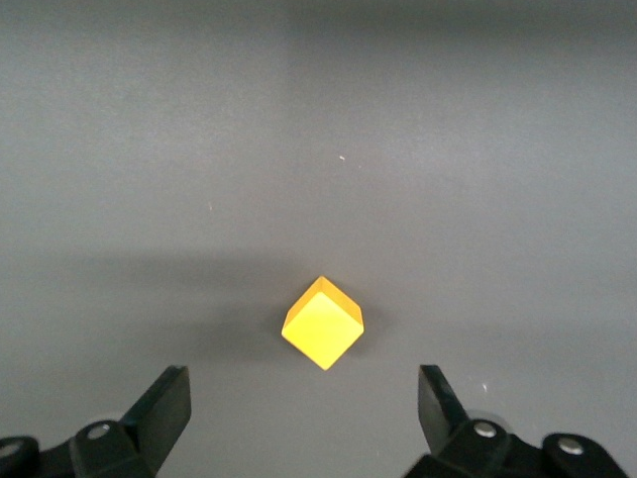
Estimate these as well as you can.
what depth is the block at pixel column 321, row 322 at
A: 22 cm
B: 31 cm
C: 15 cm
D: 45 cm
B
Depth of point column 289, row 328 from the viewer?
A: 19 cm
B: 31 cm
B
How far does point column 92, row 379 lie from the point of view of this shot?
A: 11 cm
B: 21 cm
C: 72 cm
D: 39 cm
D
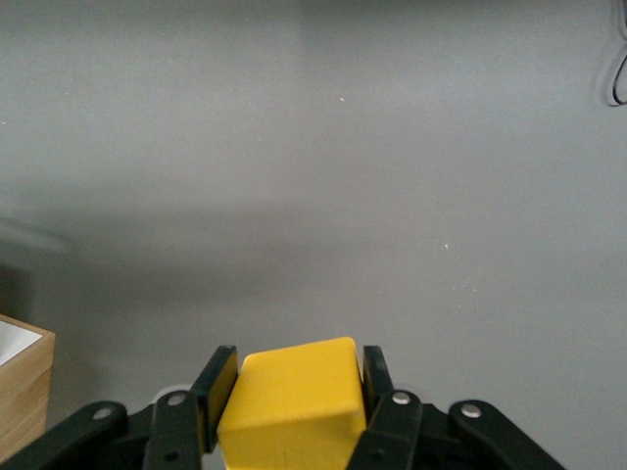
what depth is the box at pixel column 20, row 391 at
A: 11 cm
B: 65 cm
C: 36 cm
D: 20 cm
B
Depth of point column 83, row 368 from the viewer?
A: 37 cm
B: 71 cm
B
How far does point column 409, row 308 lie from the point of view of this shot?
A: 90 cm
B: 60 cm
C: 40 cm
B
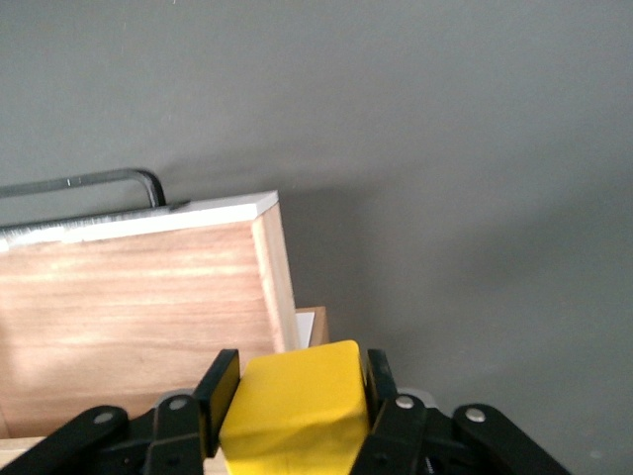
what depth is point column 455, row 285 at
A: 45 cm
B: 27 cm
A
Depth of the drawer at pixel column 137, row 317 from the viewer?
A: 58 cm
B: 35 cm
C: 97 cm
B
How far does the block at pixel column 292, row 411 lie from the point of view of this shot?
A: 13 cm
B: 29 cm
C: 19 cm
A
